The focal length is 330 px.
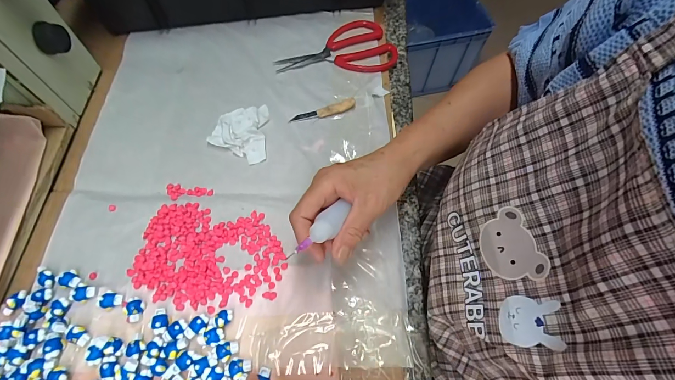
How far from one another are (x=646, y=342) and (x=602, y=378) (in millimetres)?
29

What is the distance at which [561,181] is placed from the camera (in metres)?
0.22

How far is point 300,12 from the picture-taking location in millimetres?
500

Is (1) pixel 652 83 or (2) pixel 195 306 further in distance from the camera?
(2) pixel 195 306

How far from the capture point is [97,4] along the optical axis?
18.52 inches

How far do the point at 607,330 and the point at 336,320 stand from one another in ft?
0.64

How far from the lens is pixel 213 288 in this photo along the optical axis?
30.6 cm

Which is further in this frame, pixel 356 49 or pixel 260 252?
pixel 356 49

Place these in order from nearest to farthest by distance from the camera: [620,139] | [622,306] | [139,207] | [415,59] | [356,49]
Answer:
[622,306] < [620,139] < [139,207] < [356,49] < [415,59]

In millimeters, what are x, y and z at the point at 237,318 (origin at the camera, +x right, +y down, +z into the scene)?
(-92, 118, 297)

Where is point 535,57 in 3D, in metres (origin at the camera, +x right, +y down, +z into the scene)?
(0.192, -0.127, 0.314)

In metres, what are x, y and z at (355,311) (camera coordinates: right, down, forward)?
(0.017, 0.112, 0.301)

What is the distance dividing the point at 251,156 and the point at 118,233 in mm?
157

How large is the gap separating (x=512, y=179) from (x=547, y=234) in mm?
46

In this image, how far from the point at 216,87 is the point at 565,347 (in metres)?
0.45

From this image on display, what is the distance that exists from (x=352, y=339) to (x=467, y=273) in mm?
117

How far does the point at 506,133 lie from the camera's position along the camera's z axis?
0.828 ft

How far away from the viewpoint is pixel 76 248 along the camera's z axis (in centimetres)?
32.4

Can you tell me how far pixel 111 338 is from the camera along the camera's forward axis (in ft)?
0.93

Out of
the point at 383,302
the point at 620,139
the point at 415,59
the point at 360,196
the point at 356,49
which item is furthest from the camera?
the point at 415,59

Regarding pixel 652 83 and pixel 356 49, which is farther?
pixel 356 49

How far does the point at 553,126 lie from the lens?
0.23m

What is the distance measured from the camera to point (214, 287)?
1.006 feet
